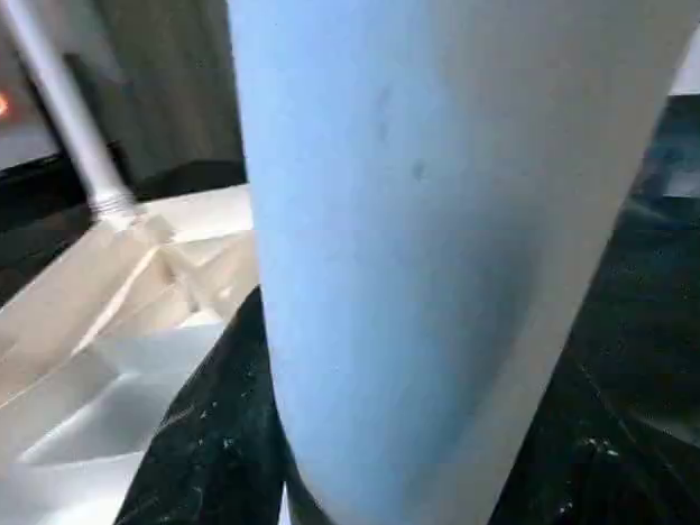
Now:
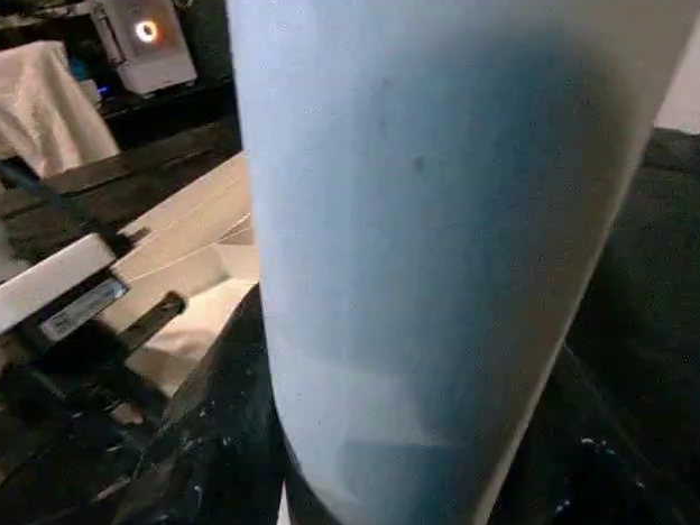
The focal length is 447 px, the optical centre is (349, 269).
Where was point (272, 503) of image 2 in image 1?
on the gripper
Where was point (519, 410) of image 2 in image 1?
on the gripper
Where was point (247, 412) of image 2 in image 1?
on the gripper
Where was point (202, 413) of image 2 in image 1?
on the gripper
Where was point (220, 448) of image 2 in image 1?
on the gripper
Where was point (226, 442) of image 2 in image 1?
on the gripper
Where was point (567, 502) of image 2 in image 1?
on the gripper
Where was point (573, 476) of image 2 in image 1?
on the gripper
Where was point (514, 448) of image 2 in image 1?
on the gripper
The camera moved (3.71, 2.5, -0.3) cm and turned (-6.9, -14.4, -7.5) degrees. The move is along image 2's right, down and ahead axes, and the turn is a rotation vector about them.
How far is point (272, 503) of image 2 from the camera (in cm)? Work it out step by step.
In image 1: it moves with the camera, so can't triangulate
Depth by eye: about 7.2 cm
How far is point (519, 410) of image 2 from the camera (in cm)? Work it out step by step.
In image 1: it moves with the camera, so can't triangulate
Depth by eye: about 6.3 cm
